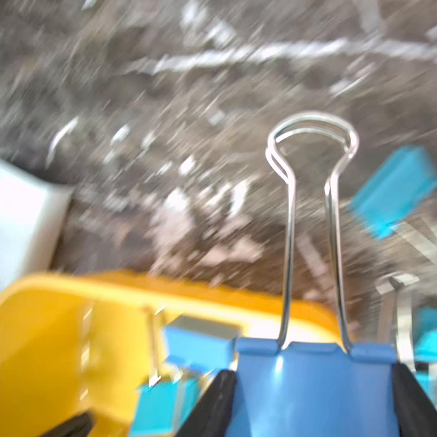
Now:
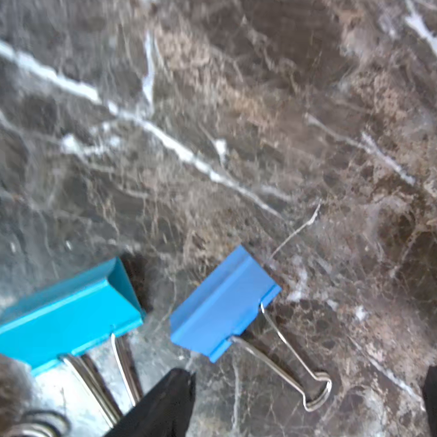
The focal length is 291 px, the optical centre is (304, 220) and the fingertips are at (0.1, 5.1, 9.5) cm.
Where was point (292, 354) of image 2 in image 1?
out of view
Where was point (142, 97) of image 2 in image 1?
[364, 30]
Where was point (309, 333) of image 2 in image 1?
out of view
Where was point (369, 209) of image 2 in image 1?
out of view
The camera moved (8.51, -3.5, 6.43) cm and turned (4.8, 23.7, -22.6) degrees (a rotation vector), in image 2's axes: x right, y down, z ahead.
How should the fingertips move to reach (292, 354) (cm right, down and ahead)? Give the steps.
Match in image 1: out of view, so can't triangulate
Estimated depth ≈ 17.1 cm
Right of the camera ≈ -0.7 cm
Down from the camera ≈ 7.4 cm
From the fingertips = (right, down, depth) - fingertips = (-0.7, 7.4, 17.1) - (0.1, 5.1, 9.5) = (-0.8, 2.3, 7.6) cm
Between the fingers? no
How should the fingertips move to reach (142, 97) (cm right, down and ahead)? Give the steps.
Match in image 1: (364, 30)
Lens distortion: small
Corrected for the turn = (364, 30) rotated by (-4.8, -23.7, 22.6) degrees = (304, 81)
Parallax in x = 304 - 142 = 162 px
Pixels from centre = 304 - 304 = 0 px
Depth = (focal length × move right - pixels from centre × move ahead) / parallax = (291 × 8.51 - 0 × 6.43) / 162 = (2476.41 - 0) / 162 = 2476.41 / 162 = 15.3 cm
Right of the camera ≈ -8.6 cm
Down from the camera ≈ -6.0 cm
From the fingertips = (right, down, depth) - fingertips = (-8.6, -6.0, 15.3) - (0.1, 5.1, 9.5) = (-8.7, -11.1, 5.8) cm
Between the fingers? no
